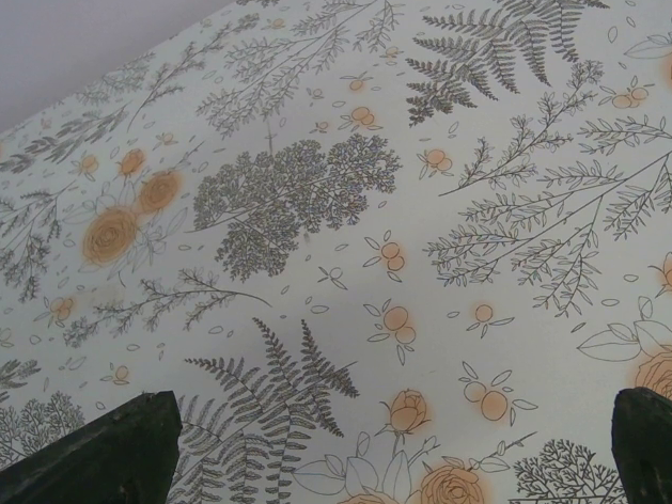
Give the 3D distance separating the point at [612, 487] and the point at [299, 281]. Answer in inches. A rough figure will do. 7 in
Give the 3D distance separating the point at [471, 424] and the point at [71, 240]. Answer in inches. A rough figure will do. 11 in
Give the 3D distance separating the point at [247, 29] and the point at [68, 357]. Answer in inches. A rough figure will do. 10 in
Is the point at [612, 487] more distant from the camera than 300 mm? no
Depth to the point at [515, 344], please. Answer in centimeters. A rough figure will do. 20 cm
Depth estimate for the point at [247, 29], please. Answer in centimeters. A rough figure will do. 35 cm
